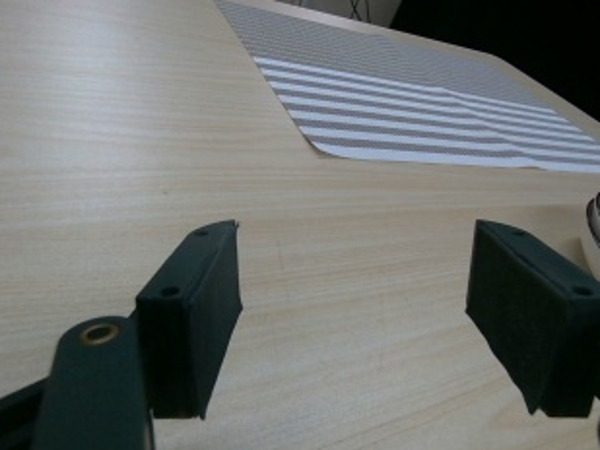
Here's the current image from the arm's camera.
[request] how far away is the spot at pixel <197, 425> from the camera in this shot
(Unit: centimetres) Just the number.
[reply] 12.8
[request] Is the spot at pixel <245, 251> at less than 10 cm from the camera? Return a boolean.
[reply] false
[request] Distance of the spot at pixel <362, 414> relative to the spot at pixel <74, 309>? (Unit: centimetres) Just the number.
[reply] 10.5
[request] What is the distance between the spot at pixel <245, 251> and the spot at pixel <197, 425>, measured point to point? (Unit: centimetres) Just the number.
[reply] 7.9
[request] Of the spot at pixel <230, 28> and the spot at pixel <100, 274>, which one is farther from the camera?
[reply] spot at pixel <230, 28>
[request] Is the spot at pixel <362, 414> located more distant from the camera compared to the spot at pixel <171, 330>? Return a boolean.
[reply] true
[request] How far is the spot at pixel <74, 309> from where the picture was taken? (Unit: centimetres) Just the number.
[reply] 14.5
